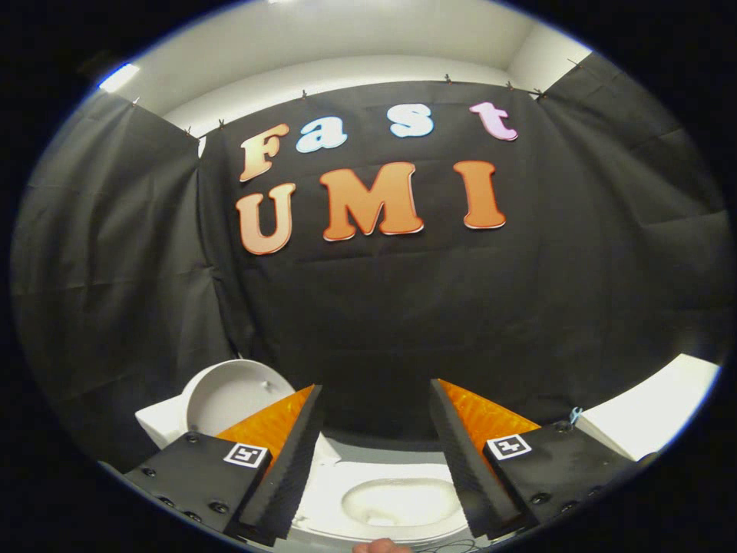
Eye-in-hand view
Prompt: Is the surface at (209, 252) nearer to the point the photo was taken from than the surface at (548, 248)?
[A] Yes [B] No
Response: [B] No

Prompt: Verify: the surface at (451, 177) has smaller depth from the camera than the surface at (223, 250).
[A] No [B] Yes
Response: [B] Yes

Prompt: Find the distance between the surface at (548, 248) and the surface at (317, 182).
[A] 104.2 cm [B] 29.2 cm [C] 55.2 cm
Response: [A] 104.2 cm

Prompt: Estimate the distance from the camera to the surface at (317, 182).
[A] 55.0 cm [B] 28.9 cm [C] 104.4 cm [D] 198.3 cm
Response: [C] 104.4 cm

Prompt: Estimate depth: the surface at (246, 159).
[A] 114.1 cm [B] 52.5 cm [C] 538.9 cm [D] 247.9 cm
Response: [A] 114.1 cm

Prompt: How far does the surface at (349, 274) lie from the point of view of this shot?
[A] 101.9 cm [B] 42.4 cm [C] 65.7 cm
Response: [A] 101.9 cm

